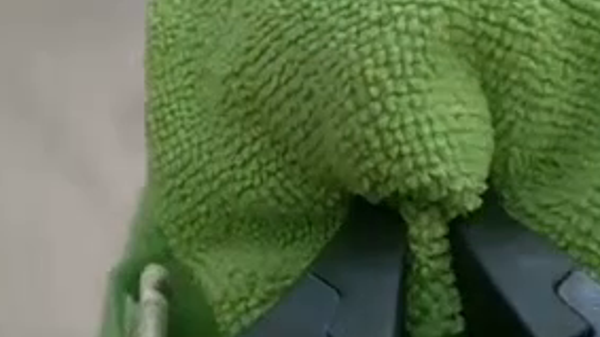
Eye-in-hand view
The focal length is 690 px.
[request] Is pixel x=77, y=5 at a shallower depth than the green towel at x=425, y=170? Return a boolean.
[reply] False
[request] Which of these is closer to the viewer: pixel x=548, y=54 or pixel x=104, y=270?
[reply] pixel x=548, y=54
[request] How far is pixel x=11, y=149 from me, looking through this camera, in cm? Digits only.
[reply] 29.1
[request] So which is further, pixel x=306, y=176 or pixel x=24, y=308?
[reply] pixel x=24, y=308
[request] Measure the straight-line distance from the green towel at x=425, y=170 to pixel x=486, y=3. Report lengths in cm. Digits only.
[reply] 2.8
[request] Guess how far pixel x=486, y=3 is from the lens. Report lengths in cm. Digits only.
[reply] 9.8
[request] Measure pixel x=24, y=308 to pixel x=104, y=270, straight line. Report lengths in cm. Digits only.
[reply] 3.0
